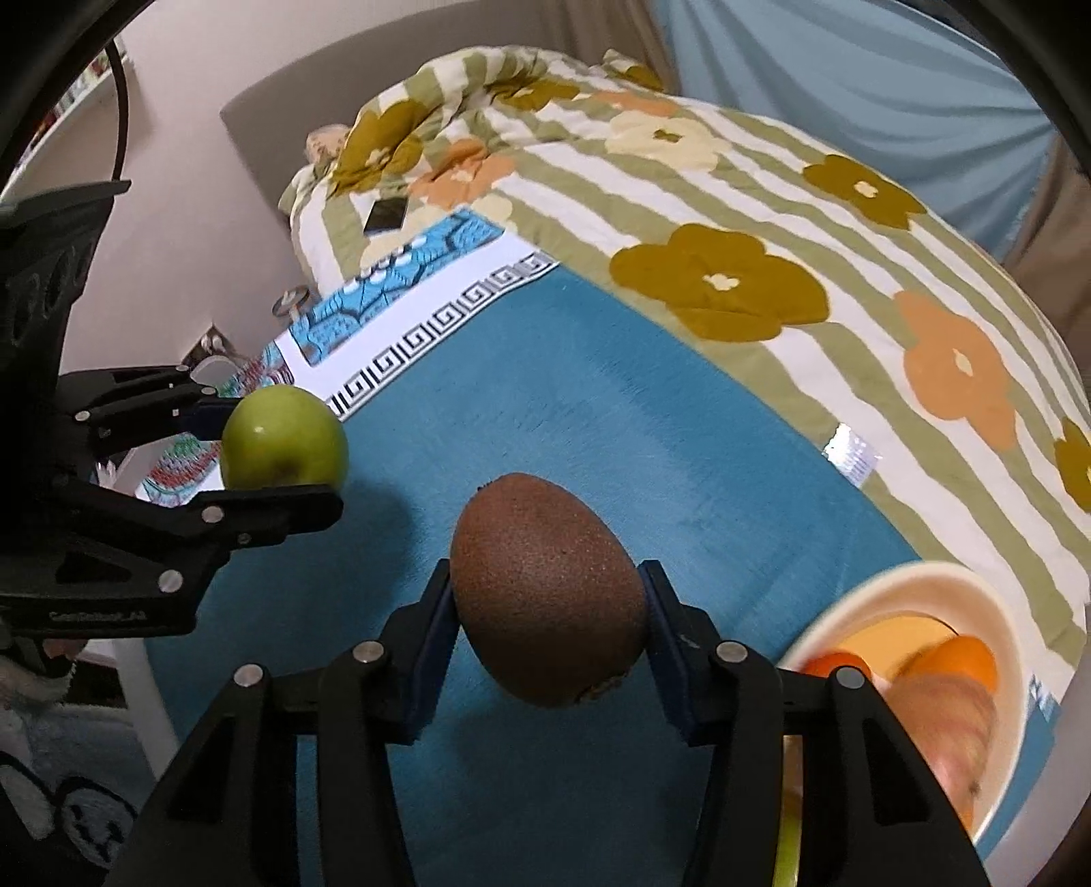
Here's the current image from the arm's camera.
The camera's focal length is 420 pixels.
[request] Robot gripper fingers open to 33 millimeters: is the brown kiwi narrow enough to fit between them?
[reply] no
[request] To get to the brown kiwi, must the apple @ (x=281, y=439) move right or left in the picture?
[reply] right
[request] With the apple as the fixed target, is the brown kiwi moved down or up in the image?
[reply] up
